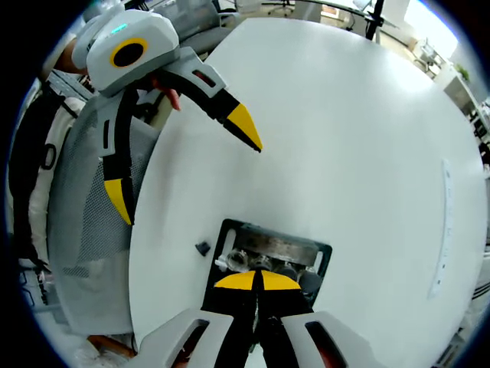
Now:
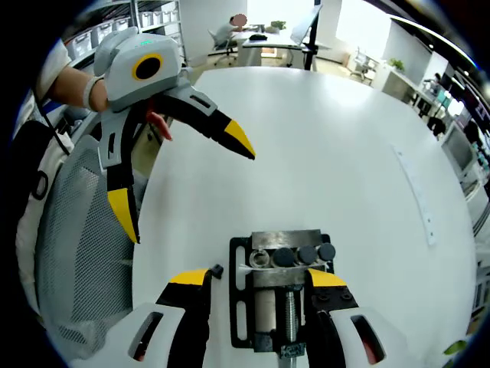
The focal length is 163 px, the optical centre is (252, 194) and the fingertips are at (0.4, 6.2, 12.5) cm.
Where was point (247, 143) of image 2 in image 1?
[254, 134]
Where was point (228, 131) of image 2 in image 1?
[231, 118]
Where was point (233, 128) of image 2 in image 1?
[238, 114]
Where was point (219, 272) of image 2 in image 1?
[204, 250]
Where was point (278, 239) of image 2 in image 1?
[265, 245]
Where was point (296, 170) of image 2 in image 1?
[323, 160]
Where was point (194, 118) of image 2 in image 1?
[197, 96]
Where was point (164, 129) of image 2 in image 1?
[173, 99]
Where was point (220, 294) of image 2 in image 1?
[202, 270]
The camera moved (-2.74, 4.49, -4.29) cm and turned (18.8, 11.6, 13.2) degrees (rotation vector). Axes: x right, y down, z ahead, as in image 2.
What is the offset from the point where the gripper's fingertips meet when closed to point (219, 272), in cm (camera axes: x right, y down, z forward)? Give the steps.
In image 1: (204, 250)
Lens distortion: small
Without the rotation = (204, 250) rotated by (-18.8, -11.6, -13.2) degrees = (176, 347)
Shift in y = 347 - 272 = 75 px
Pixels from centre = 347 - 194 = 153 px
Depth = (focal length * move down - pixels from centre * move ahead) / shift = (163 * 4.49 - 153 * (-4.29)) / 75 = (731.87 - (-656.37)) / 75 = 1388.24 / 75 = 18.5 cm
Right of the camera ≈ -4.1 cm
Down from the camera ≈ 9.8 cm
Offset = (right, down, depth) - fingertips = (-4.1, 9.8, 18.5) - (0.4, 6.2, 12.5) = (-4.5, 3.6, 6.0) cm
Would the fingertips close on that exact spot? no
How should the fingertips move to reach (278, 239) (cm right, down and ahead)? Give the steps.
In image 1: (265, 245)
Lens distortion: small
Without the rotation = (265, 245) rotated by (-18.8, -11.6, -13.2) degrees = (252, 311)
Shift in y = 311 - 239 = 72 px
Pixels from centre = 311 - 194 = 117 px
Depth = (focal length * move down - pixels from centre * move ahead) / shift = (163 * 4.49 - 117 * (-4.29)) / 72 = (731.87 - (-501.93)) / 72 = 1233.8 / 72 = 17.1 cm
Right of the camera ≈ 2.8 cm
Down from the camera ≈ 4.9 cm
Offset = (right, down, depth) - fingertips = (2.8, 4.9, 17.1) - (0.4, 6.2, 12.5) = (2.4, -1.3, 4.6) cm
Would the fingertips close on that exact spot? no
